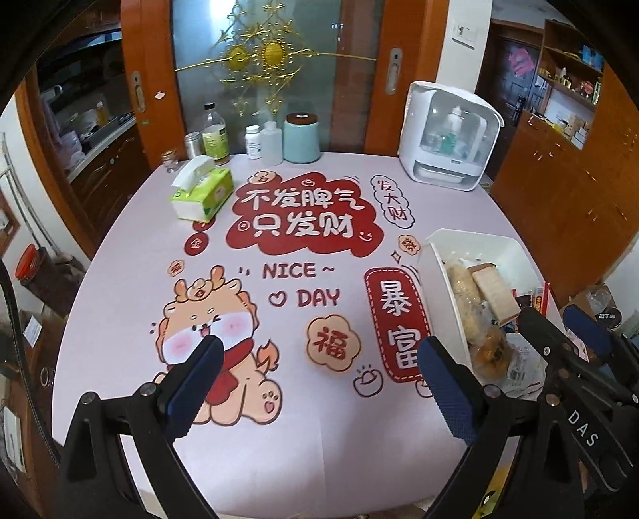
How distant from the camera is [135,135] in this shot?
4.053 feet

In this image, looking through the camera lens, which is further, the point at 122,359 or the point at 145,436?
the point at 122,359

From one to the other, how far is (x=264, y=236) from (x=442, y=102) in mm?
568

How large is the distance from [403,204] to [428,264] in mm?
246

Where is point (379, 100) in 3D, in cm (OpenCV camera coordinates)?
(18.8, -52.1, 60.2)

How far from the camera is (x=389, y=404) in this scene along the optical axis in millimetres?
296

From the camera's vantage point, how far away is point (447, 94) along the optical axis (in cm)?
44.2

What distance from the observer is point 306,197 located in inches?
22.10

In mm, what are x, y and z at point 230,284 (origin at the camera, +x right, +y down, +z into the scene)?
(-149, 23, 403)

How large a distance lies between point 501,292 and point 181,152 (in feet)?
3.099

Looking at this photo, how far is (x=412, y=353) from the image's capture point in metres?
0.343

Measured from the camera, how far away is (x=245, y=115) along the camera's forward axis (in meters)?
0.637

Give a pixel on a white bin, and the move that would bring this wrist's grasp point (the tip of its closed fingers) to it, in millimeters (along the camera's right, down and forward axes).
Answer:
(439,276), offset (187, -27, 212)

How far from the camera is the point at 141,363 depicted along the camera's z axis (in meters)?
0.298

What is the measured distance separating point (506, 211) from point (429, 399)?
2.229 metres

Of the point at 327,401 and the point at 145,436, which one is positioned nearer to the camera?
the point at 145,436

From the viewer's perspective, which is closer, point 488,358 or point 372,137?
point 488,358

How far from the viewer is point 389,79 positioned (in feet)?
1.777
